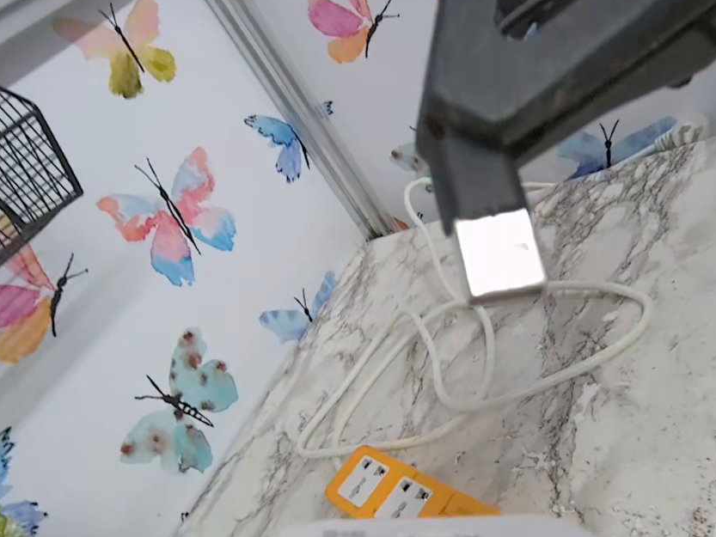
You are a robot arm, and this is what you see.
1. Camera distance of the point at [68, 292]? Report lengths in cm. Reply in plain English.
In camera coordinates, the point at [68, 292] has a depth of 57.4cm.
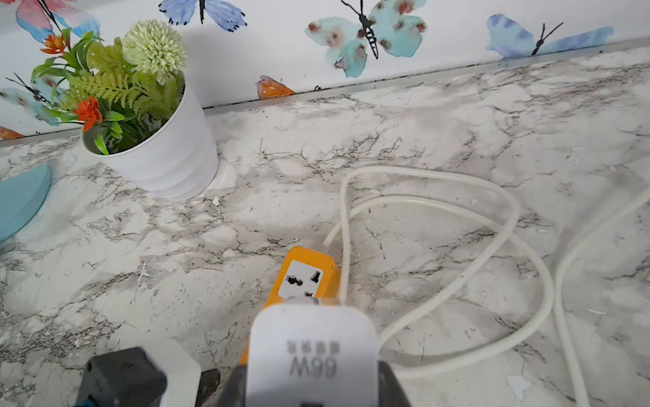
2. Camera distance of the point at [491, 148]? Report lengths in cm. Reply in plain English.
In camera coordinates, the point at [491, 148] has a depth of 38.6cm.
